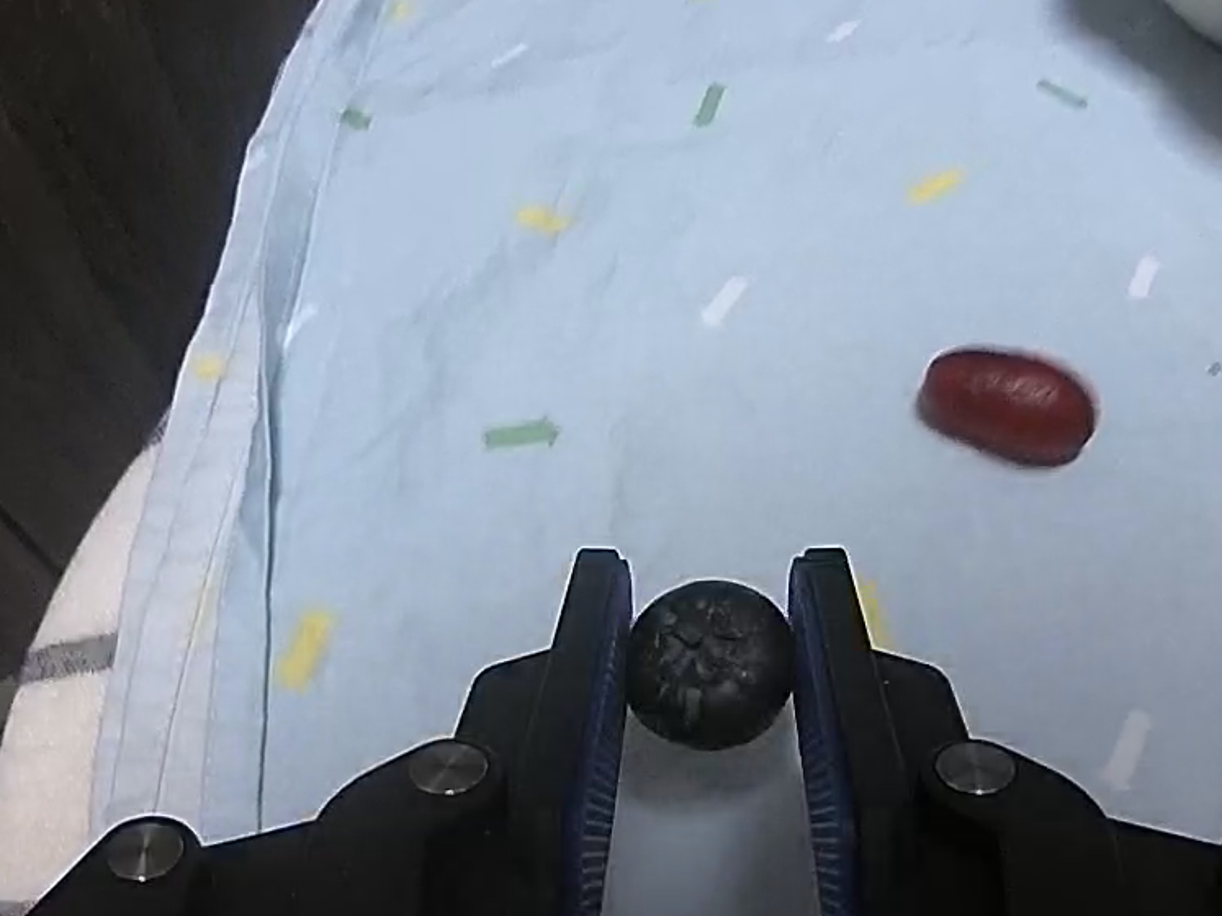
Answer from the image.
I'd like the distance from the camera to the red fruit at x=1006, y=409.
Its depth is about 17.7 cm.
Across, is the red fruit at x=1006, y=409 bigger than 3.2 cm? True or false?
False.
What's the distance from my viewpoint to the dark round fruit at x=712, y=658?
It's about 10.5 cm away.
